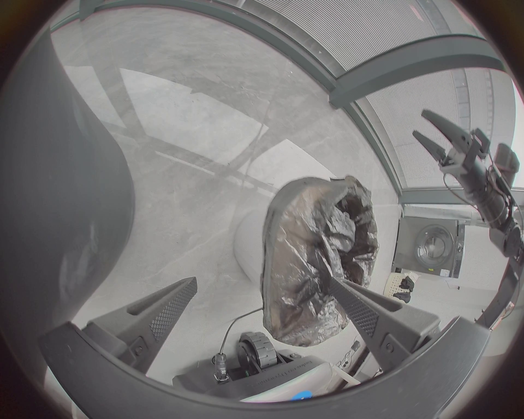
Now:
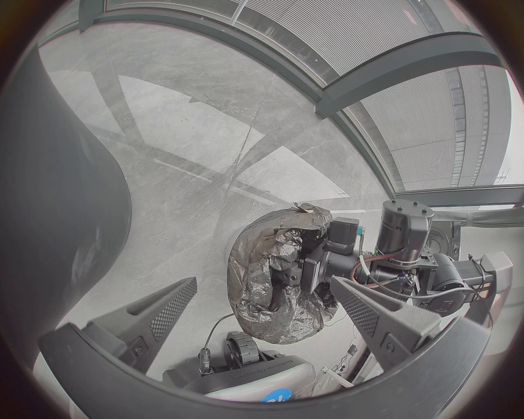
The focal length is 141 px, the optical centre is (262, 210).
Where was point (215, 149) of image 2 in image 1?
[229, 133]
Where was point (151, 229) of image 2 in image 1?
[157, 224]
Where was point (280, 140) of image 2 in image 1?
[297, 127]
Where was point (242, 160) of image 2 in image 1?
[259, 147]
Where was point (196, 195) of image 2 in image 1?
[209, 184]
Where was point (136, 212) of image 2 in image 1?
[140, 204]
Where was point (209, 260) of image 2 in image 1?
[224, 257]
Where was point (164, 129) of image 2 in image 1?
[172, 110]
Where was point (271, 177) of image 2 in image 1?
[289, 166]
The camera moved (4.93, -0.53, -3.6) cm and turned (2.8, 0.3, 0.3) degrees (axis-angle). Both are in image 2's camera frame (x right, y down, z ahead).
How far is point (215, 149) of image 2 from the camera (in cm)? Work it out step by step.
In image 1: (229, 133)
Lens distortion: too large to triangulate
Depth by eye ≈ 37.3 cm
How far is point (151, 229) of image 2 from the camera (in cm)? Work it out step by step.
In image 1: (157, 224)
Lens distortion: too large to triangulate
Depth by eye ≈ 29.1 cm
